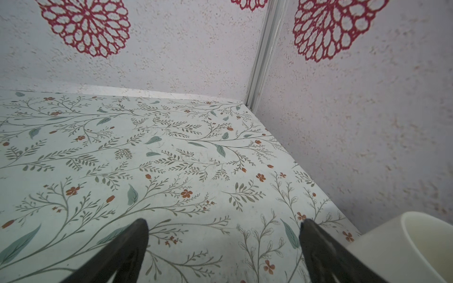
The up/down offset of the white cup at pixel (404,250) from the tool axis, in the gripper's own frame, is 4.0 centimeters down.
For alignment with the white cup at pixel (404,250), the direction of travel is right.
